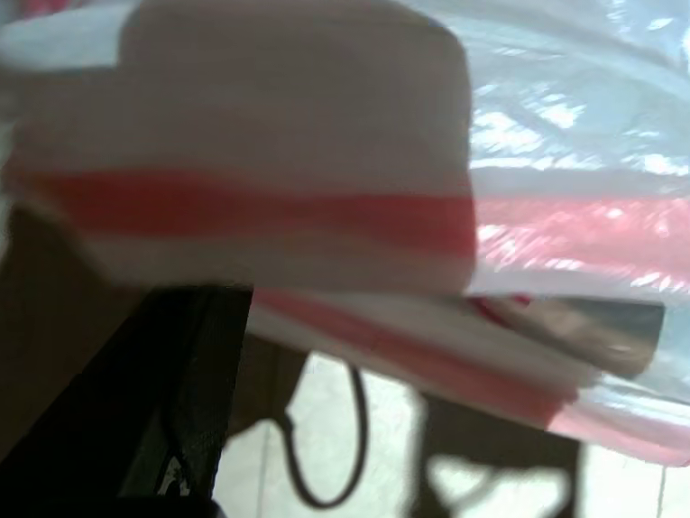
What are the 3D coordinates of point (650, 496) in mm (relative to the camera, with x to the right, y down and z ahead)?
(243, 190, 444)

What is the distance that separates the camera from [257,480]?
1.435ft

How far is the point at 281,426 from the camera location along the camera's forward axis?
43.4 centimetres

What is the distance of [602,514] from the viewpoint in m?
0.44

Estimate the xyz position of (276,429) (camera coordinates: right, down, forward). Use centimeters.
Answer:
(-4.7, 12.1, 43.4)

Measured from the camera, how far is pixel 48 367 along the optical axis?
0.43 metres

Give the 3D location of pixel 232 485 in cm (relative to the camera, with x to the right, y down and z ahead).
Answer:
(-7.8, 16.0, 43.8)

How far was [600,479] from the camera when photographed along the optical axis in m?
0.44

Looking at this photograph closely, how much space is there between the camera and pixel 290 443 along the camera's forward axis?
1.428 ft

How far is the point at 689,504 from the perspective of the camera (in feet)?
1.46

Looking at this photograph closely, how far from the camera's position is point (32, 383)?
43.3cm

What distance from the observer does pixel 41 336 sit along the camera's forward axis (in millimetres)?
431
